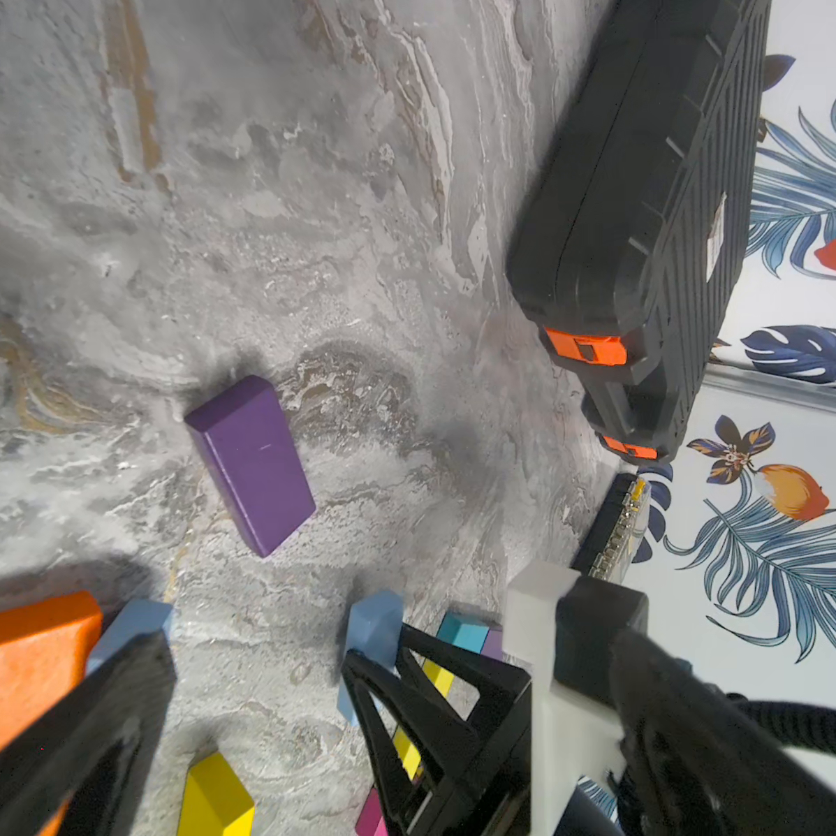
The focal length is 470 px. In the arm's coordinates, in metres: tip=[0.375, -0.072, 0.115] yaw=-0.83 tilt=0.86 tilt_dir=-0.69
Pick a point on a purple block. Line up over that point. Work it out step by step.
Purple block: pixel (253, 466)
Where the gripper would land: (160, 482)
Offset right in the image ≈ 0.025 m
Offset up in the image ≈ 0.000 m
Image right, in the arm's axes = (cos(yaw), sin(yaw)) = (cos(-0.83), sin(-0.83)) = (0.675, -0.738)
Image up, in the arm's axes = (-sin(yaw), cos(yaw)) = (0.738, 0.675)
Move = offset right × image right + offset up × image up = 0.025 × (0.675, -0.738) + 0.000 × (0.738, 0.675) = (0.017, -0.018) m
New position = tip + move = (0.375, -0.072) + (0.017, -0.018) = (0.392, -0.090) m
Length of the move = √(0.017² + (-0.018)²) = 0.025 m
Lined up before the move (within 0.02 m)? 0.025 ≥ 0.02, so no
